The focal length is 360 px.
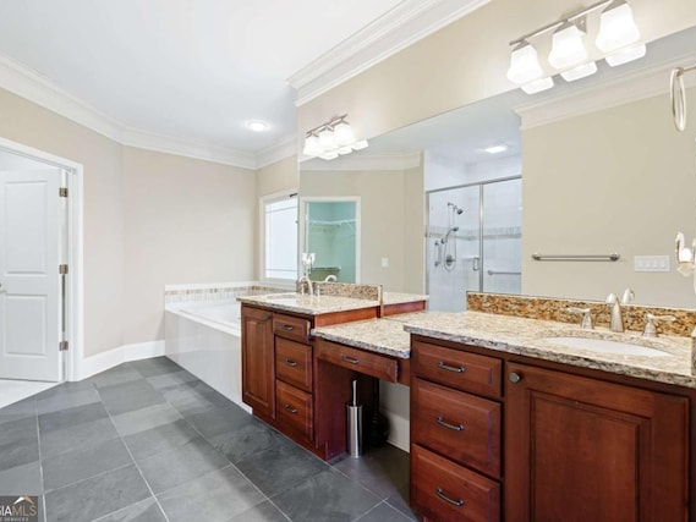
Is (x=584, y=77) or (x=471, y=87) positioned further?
(x=471, y=87)

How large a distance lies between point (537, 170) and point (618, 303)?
2.20 feet

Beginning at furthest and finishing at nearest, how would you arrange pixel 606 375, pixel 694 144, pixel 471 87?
pixel 471 87, pixel 694 144, pixel 606 375

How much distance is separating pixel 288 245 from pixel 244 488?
2922 millimetres

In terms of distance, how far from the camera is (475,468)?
1.32m

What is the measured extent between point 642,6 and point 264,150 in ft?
12.9

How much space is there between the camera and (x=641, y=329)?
1372 mm

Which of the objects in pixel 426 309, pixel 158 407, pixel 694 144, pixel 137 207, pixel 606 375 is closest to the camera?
pixel 606 375

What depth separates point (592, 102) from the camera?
4.93ft

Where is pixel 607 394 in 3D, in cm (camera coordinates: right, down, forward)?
(75, 38, 103)

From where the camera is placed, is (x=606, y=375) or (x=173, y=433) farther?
(x=173, y=433)

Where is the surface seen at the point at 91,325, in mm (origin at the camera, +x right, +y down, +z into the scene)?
(-2491, 629, 3502)

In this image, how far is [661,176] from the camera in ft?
4.35

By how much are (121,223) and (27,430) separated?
2167 millimetres

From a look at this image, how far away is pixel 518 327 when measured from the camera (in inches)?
59.9

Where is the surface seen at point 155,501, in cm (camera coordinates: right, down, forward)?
(-90, 113, 169)

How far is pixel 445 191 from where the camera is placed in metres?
2.08

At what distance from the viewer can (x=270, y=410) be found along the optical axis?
2311mm

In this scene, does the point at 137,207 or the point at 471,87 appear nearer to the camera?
the point at 471,87

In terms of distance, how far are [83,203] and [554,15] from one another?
3.88 m

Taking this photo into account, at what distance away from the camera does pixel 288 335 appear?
7.08 ft

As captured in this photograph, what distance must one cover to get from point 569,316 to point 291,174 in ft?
11.0

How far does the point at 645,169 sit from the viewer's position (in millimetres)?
1363
